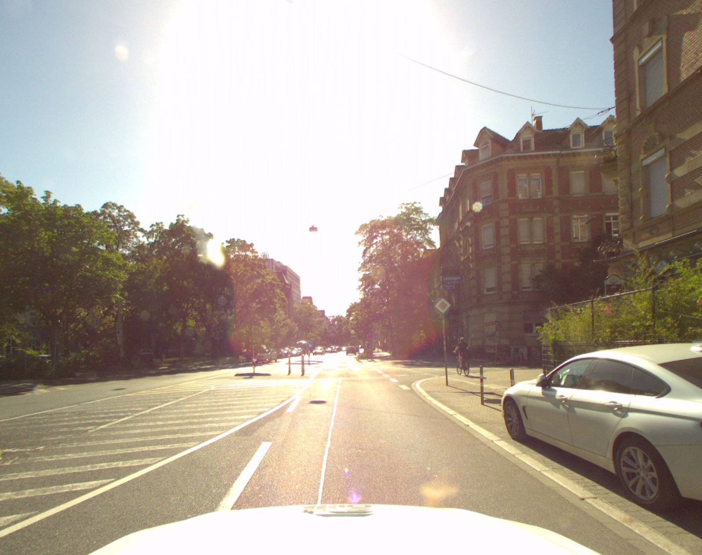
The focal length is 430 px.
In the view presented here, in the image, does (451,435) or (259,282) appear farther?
(259,282)

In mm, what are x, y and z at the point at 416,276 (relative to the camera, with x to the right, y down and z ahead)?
(7059, 29, 47654)

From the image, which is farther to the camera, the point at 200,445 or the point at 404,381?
the point at 404,381

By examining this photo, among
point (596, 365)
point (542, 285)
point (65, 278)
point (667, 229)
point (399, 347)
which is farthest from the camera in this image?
point (399, 347)

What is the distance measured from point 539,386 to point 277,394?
8535 mm

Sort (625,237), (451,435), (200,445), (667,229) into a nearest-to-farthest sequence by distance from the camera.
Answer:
(200,445), (451,435), (667,229), (625,237)

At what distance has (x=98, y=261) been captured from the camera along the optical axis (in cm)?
2631

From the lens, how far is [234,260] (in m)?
48.9

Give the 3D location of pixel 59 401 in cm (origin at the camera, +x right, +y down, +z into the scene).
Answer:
(-926, 384, 1264)

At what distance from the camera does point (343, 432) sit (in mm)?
7076

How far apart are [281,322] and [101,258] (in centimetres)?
4499

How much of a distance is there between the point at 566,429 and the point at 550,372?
884 mm

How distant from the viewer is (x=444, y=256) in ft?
163

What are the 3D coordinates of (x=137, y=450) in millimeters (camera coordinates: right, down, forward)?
(-3176, 2499, 5841)

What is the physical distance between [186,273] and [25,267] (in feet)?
58.7

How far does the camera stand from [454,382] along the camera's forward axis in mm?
15401

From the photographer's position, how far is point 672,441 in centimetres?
353

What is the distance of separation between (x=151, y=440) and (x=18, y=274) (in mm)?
24521

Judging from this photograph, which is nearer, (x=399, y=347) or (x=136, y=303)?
(x=136, y=303)

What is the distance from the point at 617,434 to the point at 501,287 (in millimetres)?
31202

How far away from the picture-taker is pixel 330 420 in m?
8.23

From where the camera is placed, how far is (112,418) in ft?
27.9

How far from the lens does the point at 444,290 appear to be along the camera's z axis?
165ft
